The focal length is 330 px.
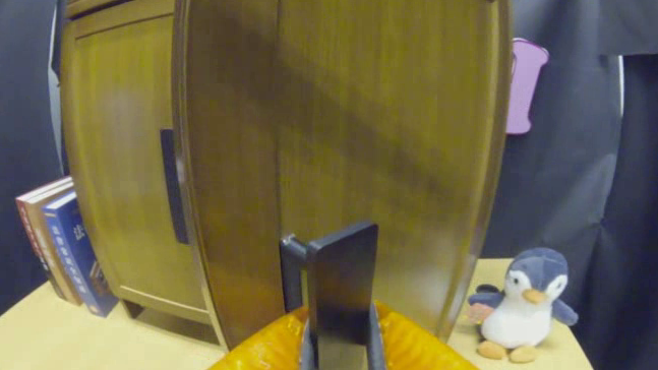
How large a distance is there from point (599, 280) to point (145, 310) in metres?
1.207

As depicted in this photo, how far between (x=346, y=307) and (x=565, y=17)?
1.063 m

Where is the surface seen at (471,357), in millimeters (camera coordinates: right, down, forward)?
(254, 357, 471)

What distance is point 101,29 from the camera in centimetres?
29.4

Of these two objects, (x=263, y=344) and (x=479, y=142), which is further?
(x=479, y=142)

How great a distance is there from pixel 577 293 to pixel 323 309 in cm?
114.8

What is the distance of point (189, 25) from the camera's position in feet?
0.329

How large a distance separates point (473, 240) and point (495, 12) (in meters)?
0.267

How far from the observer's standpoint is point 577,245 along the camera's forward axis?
825 millimetres

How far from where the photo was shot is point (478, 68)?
0.794ft

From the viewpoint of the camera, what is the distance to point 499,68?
10.09 inches

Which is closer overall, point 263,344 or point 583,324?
point 263,344

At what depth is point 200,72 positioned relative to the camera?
0.111m

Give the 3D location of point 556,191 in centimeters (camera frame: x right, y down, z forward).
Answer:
(69.8, 2.6, 82.3)

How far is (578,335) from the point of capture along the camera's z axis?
28.33 inches

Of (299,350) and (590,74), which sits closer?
(299,350)

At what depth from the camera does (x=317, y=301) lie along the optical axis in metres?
0.107

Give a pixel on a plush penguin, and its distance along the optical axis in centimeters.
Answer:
[524,305], 41.7 centimeters
